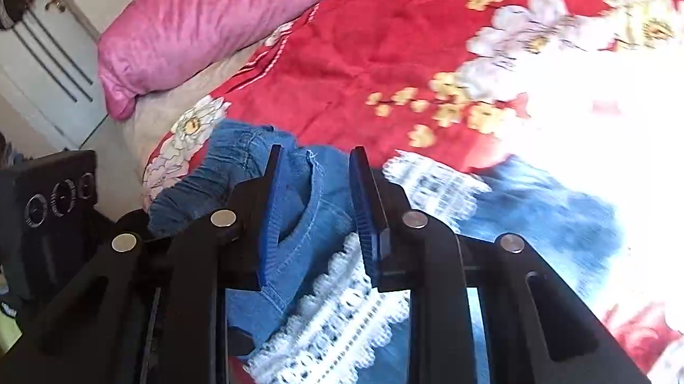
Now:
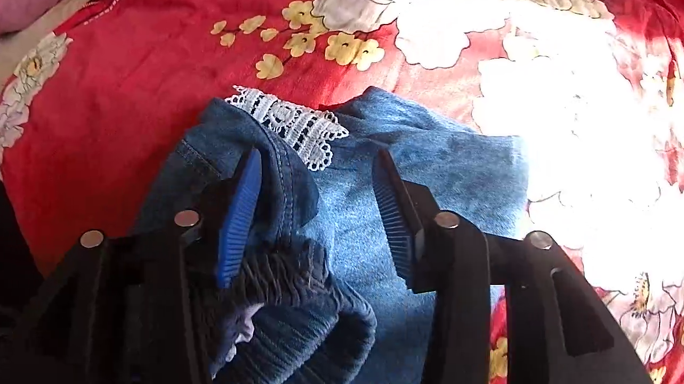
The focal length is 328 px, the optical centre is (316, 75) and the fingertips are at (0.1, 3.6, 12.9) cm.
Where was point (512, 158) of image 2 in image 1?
[614, 214]
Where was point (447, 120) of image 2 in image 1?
[569, 181]
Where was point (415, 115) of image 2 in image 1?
[545, 177]
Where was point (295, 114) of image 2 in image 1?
[446, 173]
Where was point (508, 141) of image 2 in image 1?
[613, 198]
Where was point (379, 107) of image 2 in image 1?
[515, 170]
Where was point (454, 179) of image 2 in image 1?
[566, 231]
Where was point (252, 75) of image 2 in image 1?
[408, 144]
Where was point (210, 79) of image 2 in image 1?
[370, 146]
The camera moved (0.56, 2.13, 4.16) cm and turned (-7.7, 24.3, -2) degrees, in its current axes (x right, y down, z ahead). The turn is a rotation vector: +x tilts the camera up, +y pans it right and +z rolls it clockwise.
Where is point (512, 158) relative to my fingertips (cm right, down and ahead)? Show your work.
In image 1: (614, 214)
Lens distortion: too large to triangulate
Estimated depth ≈ 14.5 cm
Right of the camera ≈ 10.2 cm
Down from the camera ≈ 4.3 cm
Offset = (right, down, depth) - fingertips = (10.2, 4.3, 14.5) - (0.1, 3.6, 12.9) = (10.1, 0.7, 1.6) cm
If I closed now, would that point be between the fingertips? no
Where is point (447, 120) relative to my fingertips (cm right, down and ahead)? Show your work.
In image 1: (569, 181)
Lens distortion: too large to triangulate
Estimated depth ≈ 17.5 cm
Right of the camera ≈ 7.4 cm
Down from the camera ≈ 2.5 cm
Offset = (right, down, depth) - fingertips = (7.4, 2.5, 17.5) - (0.1, 3.6, 12.9) = (7.3, -1.1, 4.6) cm
If I closed now, would that point be between the fingertips? no
